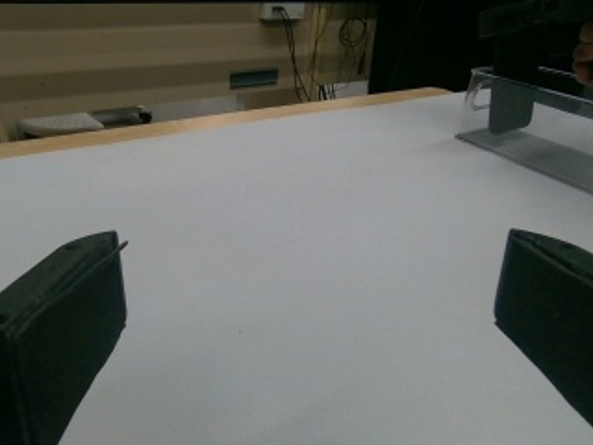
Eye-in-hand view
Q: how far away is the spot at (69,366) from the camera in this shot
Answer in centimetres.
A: 6.6
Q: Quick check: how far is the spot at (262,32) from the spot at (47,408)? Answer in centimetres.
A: 160.9
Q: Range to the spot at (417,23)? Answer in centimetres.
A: 141.3
